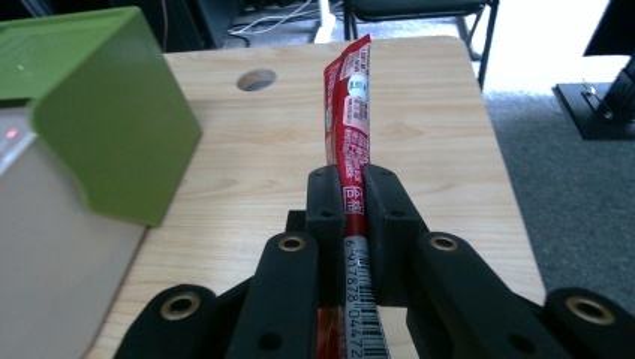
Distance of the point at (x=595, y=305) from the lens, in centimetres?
~5.6 centimetres.

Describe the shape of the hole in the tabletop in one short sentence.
The hole in the tabletop is round.

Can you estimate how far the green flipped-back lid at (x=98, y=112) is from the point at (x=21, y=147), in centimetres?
~5.1 centimetres.

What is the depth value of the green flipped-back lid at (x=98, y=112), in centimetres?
~20.8 centimetres.

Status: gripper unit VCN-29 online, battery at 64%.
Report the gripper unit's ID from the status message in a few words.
Gripper unit VCN-29

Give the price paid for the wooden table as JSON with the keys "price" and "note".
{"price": null, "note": "The photo can't show what was paid for the table."}

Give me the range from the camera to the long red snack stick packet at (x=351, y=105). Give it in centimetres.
~13.1 centimetres.

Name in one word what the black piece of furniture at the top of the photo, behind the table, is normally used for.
Sitting

